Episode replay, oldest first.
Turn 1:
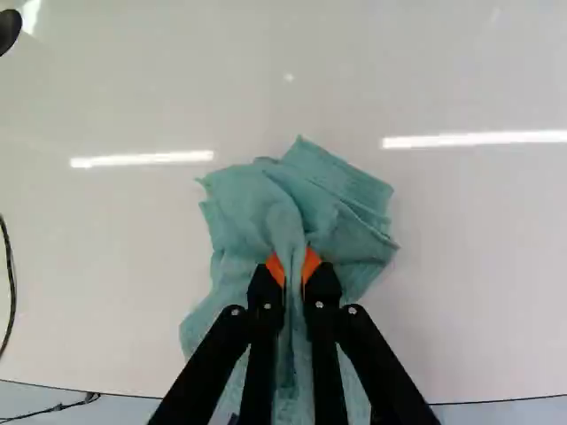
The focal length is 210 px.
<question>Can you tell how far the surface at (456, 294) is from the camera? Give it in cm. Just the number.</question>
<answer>19.6</answer>
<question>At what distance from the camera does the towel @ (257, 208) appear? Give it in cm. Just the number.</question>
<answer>17.5</answer>
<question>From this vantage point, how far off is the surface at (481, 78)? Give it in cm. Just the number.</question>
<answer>21.3</answer>
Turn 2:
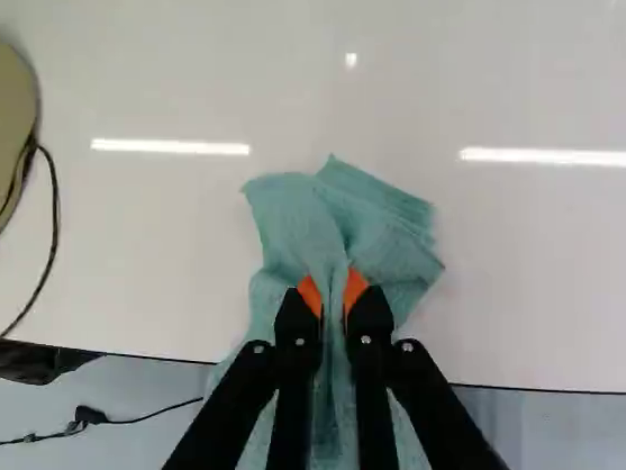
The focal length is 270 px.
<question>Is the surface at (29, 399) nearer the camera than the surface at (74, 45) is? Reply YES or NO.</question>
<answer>NO</answer>
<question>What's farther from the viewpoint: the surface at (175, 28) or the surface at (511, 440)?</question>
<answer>surface at (511, 440)</answer>
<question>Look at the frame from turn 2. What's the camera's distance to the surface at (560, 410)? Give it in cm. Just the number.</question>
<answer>79.9</answer>
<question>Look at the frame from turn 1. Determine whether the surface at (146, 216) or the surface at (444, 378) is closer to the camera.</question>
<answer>surface at (444, 378)</answer>
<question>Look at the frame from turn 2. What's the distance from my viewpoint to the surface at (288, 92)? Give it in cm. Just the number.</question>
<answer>28.3</answer>
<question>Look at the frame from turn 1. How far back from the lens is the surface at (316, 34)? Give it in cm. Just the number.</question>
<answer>23.6</answer>
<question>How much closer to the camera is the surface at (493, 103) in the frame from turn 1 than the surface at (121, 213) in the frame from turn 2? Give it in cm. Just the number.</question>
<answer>8.8</answer>
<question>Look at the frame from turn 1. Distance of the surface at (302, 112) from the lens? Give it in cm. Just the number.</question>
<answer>22.9</answer>
